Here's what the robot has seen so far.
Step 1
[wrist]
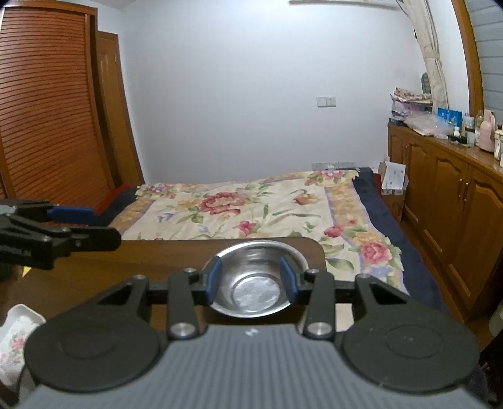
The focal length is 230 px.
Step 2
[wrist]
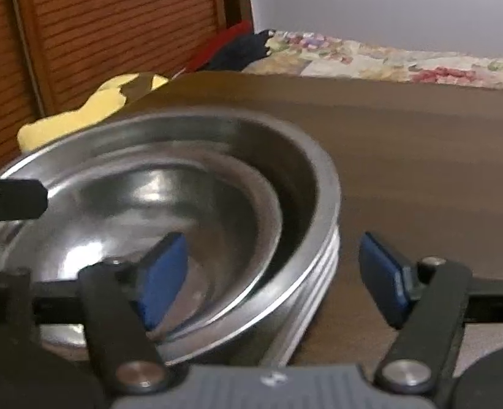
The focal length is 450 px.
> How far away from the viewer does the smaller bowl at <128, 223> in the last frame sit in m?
around 0.21 metres
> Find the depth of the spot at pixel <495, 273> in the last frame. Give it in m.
around 0.22 metres
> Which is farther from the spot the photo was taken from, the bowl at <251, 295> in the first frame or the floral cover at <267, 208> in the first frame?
the floral cover
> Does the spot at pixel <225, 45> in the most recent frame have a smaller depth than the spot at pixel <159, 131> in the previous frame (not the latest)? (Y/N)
Y
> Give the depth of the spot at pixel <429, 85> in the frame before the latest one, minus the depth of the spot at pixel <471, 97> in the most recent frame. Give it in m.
1.00 metres
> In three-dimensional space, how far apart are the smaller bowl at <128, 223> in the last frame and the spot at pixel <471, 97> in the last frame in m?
around 0.36 metres
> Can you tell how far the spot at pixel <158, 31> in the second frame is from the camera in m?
around 1.17 metres
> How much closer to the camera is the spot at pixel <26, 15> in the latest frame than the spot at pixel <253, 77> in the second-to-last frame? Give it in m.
1.04 metres
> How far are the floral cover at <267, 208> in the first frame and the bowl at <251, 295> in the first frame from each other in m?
around 0.84 metres
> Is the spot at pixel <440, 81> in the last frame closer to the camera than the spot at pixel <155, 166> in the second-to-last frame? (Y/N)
Y
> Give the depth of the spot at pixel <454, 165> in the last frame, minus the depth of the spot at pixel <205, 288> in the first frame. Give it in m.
0.23 metres
